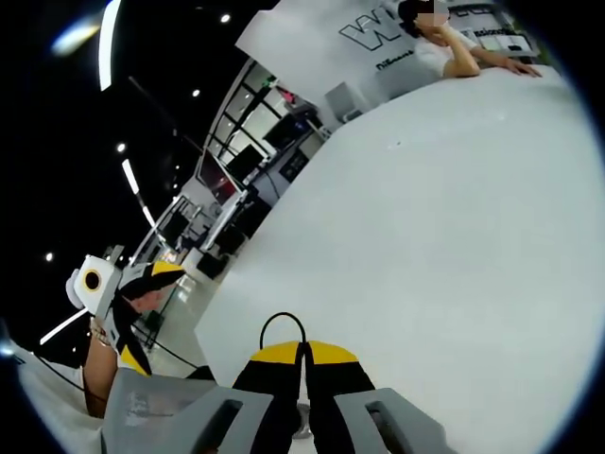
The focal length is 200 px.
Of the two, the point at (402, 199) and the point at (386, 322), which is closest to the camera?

the point at (386, 322)

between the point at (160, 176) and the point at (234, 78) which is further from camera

the point at (160, 176)

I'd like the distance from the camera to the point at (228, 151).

roughly 4.09 m

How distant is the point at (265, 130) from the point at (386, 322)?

roughly 4.01 m

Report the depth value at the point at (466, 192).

roughly 0.18 m

